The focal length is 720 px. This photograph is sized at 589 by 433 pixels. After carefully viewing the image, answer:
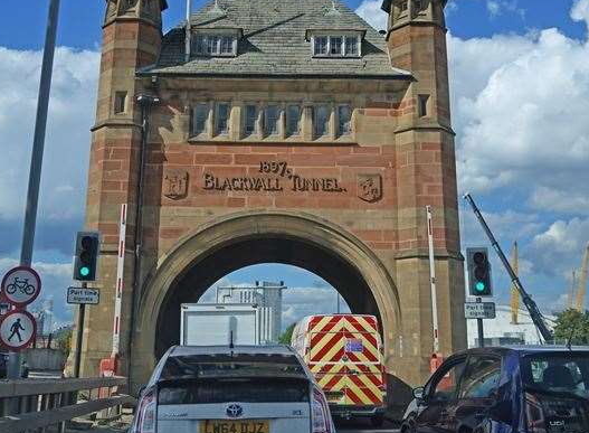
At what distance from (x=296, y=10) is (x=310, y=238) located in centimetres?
906

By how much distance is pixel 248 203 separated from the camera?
21.4 m

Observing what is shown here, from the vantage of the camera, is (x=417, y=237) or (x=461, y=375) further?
(x=417, y=237)

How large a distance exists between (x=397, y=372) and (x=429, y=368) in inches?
44.4

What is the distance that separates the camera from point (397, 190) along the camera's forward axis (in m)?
21.6

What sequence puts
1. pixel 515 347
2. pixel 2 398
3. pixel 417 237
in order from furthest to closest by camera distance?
pixel 417 237
pixel 2 398
pixel 515 347

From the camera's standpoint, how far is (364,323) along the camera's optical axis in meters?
17.4

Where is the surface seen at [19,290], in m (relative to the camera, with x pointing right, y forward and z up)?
(-3.83, 9.98, -1.03)

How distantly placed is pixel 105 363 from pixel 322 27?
490 inches

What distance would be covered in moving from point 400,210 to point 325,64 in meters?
5.31

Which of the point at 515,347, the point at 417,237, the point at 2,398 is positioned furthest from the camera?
the point at 417,237

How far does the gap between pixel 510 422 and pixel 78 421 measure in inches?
433

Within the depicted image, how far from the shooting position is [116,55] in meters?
21.7

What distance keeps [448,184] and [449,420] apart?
14.8 meters

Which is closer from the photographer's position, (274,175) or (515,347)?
(515,347)

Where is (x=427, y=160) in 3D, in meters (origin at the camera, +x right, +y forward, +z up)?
(3.90, 21.28, 1.65)

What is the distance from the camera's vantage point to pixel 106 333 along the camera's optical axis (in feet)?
65.8

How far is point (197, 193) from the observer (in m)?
21.4

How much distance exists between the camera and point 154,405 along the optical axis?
5443 mm

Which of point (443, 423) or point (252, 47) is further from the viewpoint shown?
point (252, 47)

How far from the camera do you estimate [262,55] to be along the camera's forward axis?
75.5 ft

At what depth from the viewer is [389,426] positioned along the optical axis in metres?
17.3

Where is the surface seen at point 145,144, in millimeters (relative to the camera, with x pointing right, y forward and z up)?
(-4471, 21490, 2153)
